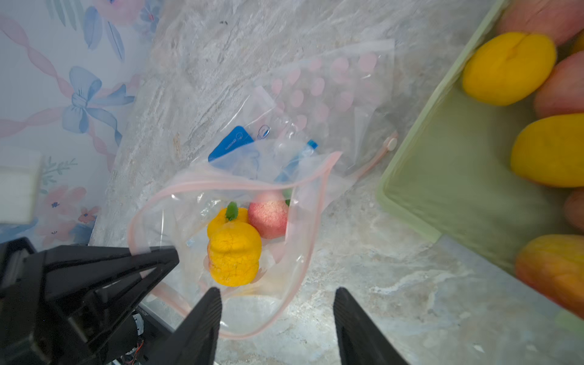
Tell me the distance between the camera and the point at 90,85. A rough figure will do. -> About 506 mm from the camera.
If I'm looking through this camera, how far away is the peach at 268,217? A rough figure will do. -> Roughly 258 mm.
Work out which of the point at 265,314 and the point at 480,116 is closer to the camera. -> The point at 480,116 is nearer.
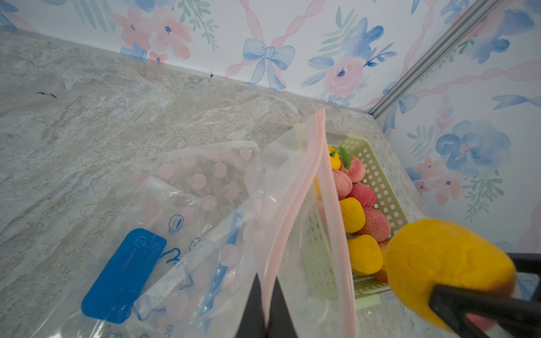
Tell me the distance between the camera and the blue label at 123,275. A rough figure will do. -> About 223 mm from the camera.
If I'm looking through this camera, how far away is the point at 101,177? A rough figure will do. -> Roughly 271 mm.
Work out which of the point at 135,299 and the point at 296,84 is closer to the camera. -> The point at 135,299 is nearer.
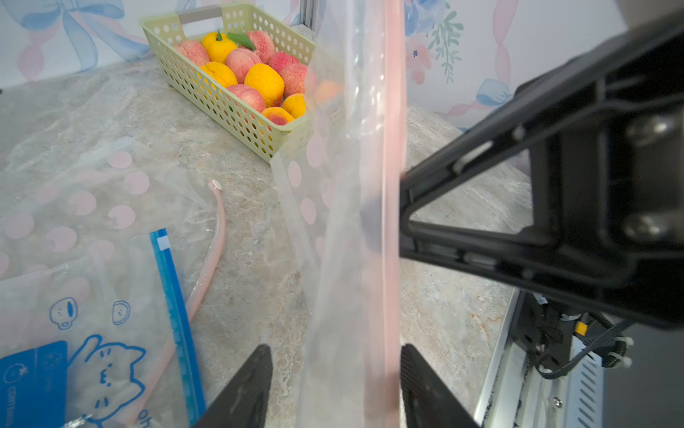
Tell me the distance between the camera and the dotted bag at 81,202. A rough figure will do. -> About 277 mm from the camera.
If I'm looking through this camera, how far away is the point at 208,30? A rough figure will do. -> Roughly 465 mm.
Work out which of the point at 181,65 and the blue-zip bag at 110,334 is closer to the camera. -> The blue-zip bag at 110,334 is nearer.
